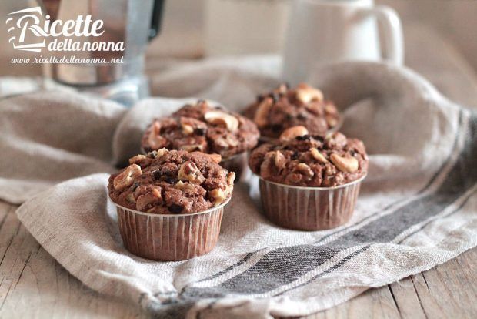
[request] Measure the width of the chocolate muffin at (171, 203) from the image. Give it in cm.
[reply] 7.2
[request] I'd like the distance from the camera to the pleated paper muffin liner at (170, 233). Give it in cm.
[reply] 58.1
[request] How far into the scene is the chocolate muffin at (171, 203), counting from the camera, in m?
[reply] 0.571
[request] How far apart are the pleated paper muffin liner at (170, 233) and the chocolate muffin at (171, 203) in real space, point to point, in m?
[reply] 0.021
